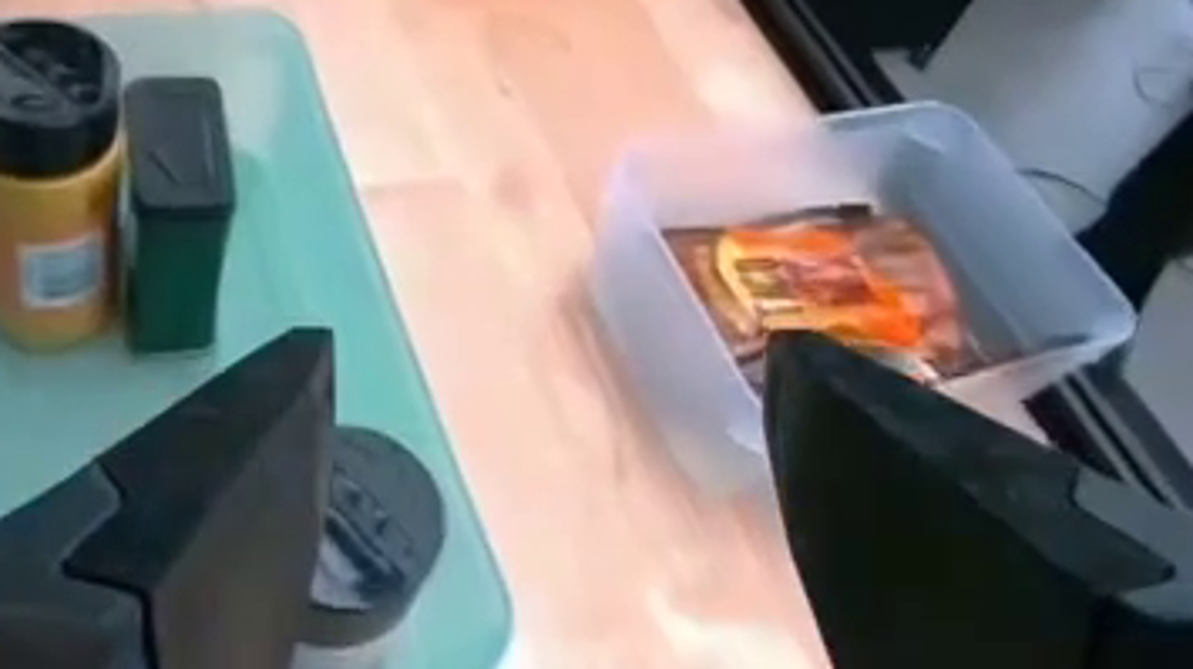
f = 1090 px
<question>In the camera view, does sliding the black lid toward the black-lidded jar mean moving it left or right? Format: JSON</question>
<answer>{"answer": "right"}</answer>
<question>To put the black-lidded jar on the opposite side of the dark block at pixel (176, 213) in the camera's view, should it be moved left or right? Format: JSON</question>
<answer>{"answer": "left"}</answer>
